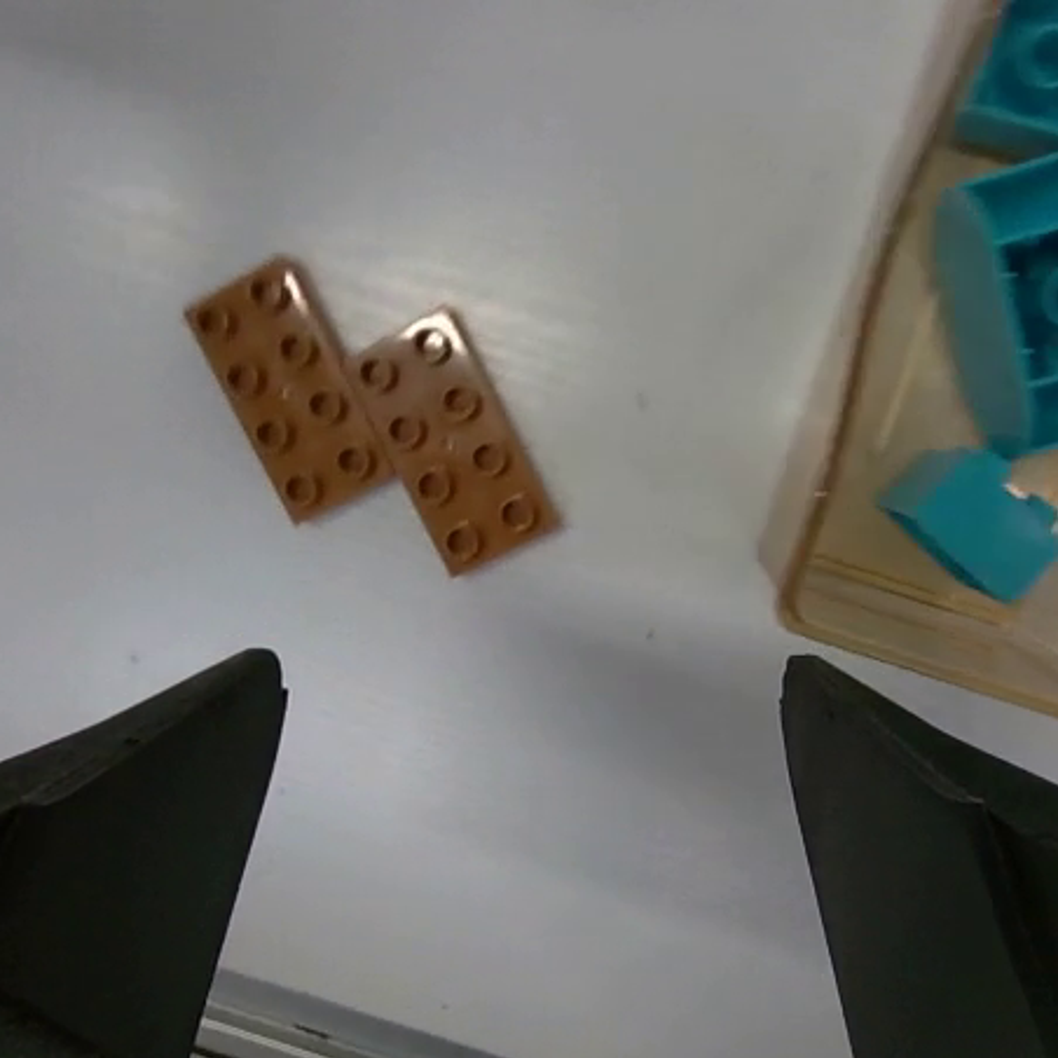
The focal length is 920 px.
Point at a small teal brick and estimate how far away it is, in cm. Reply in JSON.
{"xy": [988, 532], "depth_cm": 20.4}
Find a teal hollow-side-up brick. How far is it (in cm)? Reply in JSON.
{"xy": [1045, 244], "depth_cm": 18.8}
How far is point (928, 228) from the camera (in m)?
0.225
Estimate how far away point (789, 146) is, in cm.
22.7
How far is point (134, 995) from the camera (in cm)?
9.9
